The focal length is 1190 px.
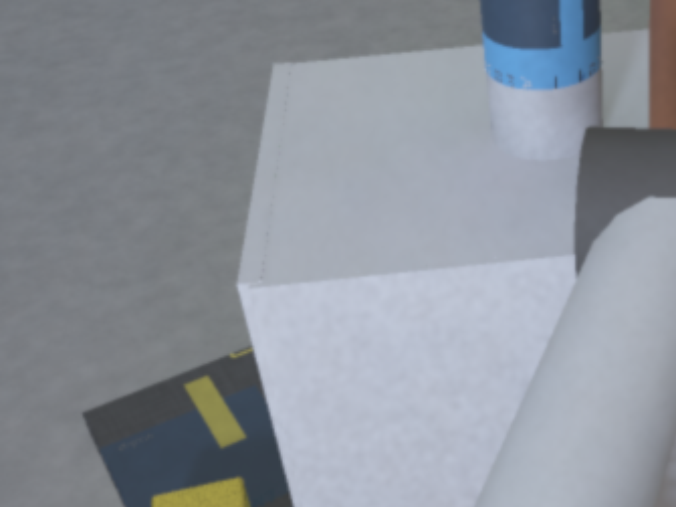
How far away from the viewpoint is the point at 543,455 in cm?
27.7

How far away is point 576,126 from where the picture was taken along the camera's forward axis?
597mm

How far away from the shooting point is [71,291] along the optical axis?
2.536 metres

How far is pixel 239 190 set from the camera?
2.775 meters

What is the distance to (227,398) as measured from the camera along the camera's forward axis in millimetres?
1024
